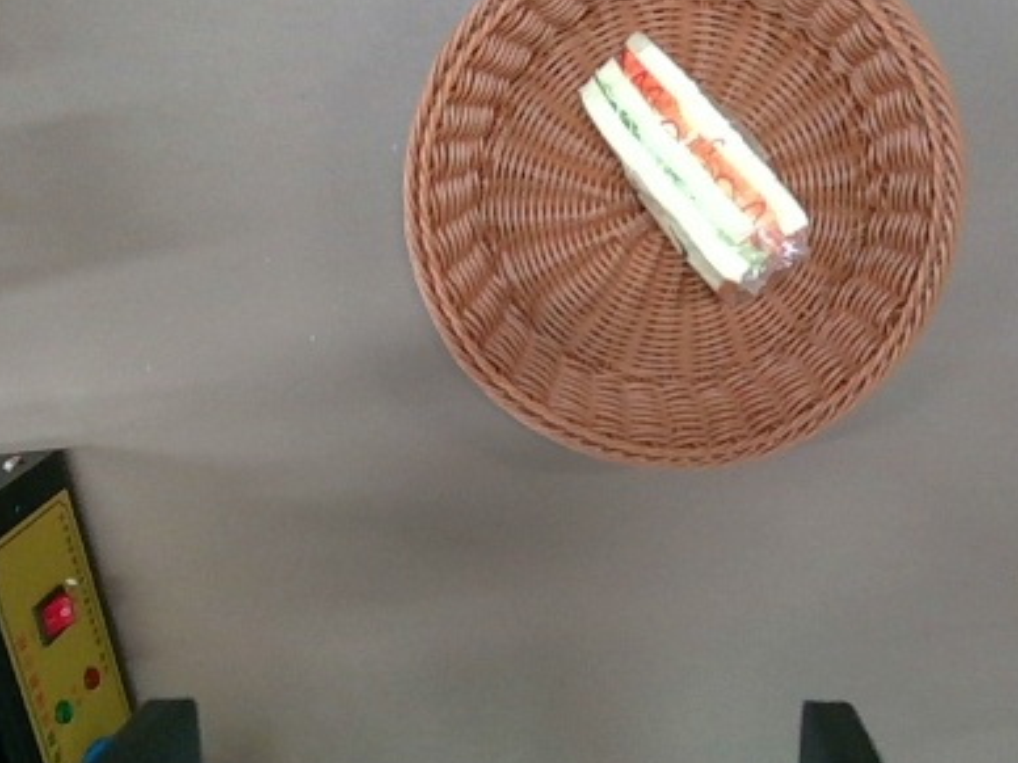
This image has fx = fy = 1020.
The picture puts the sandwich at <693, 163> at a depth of 48.9 cm.
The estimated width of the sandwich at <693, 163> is 5.6 cm.
